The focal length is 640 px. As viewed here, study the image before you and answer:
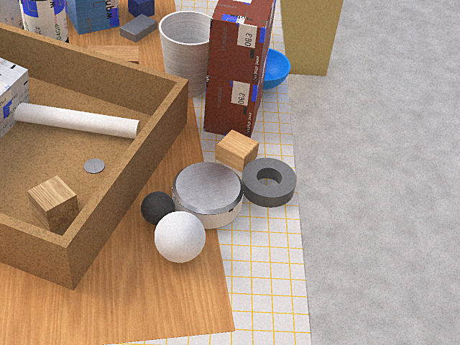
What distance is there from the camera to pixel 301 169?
7.116ft

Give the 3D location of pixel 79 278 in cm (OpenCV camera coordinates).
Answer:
(-16.2, 11.4, 68.3)

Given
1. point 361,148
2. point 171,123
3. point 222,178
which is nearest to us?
point 222,178

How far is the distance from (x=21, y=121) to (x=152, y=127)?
210mm

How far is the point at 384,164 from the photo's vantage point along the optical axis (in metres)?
2.218

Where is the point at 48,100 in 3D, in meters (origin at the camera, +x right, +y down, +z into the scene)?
(-0.253, -0.100, 0.884)

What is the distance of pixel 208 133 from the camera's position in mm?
869

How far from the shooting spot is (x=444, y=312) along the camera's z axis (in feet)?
5.946

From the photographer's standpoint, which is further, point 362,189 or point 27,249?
point 362,189

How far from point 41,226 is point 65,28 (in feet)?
1.069

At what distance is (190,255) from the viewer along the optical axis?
27.06 inches

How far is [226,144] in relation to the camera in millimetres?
815

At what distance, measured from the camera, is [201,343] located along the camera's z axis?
0.647m

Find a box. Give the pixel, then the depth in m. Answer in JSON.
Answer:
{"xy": [236, 65], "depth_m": 0.781}

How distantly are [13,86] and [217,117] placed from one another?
263 millimetres

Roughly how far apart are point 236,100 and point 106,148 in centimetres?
18.0

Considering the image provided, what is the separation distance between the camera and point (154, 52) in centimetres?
98.8

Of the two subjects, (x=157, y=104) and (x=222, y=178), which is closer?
(x=222, y=178)
